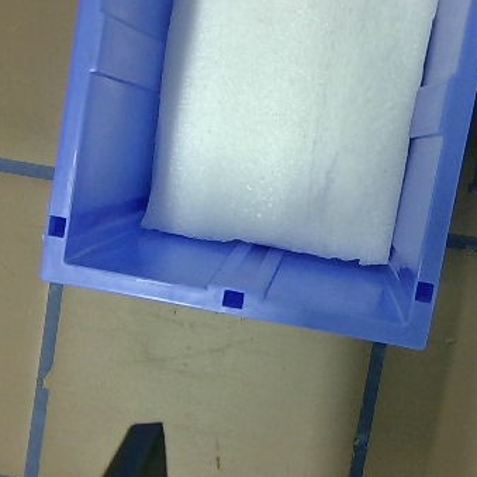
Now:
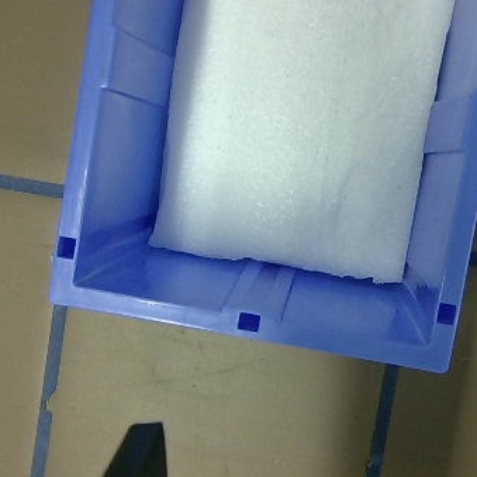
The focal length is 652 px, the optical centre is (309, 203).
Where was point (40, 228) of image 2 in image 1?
[35, 210]
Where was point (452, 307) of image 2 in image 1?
[429, 285]
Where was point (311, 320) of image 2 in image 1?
[295, 298]
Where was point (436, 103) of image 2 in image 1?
[422, 88]
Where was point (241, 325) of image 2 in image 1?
[225, 302]
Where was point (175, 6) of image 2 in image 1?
out of view
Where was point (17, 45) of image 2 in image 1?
[13, 31]
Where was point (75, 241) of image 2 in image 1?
[65, 220]
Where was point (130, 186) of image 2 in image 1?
[121, 168]
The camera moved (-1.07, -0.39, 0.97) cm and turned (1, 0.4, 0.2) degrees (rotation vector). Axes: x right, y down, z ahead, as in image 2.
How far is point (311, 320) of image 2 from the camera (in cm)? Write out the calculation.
Match in image 1: (295, 298)
Lens distortion: small
Corrected for the turn = (295, 298) rotated by (-1, -0.4, -0.2) degrees = (291, 310)
Shift in x = 291 − 311 = -20 px
Pixels from centre = 291 − 309 = -18 px
Depth = (focal length × move right − pixels from centre × move ahead) ÷ shift = (652 × (-1.07) − (-18) × 0.97) ÷ (-20) = (-697.64 − (-17.46)) ÷ (-20) = -680.18 ÷ (-20) = 34.0 cm
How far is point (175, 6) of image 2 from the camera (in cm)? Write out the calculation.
Match in image 1: out of view, so can't triangulate
Estimated depth ≈ 40.7 cm
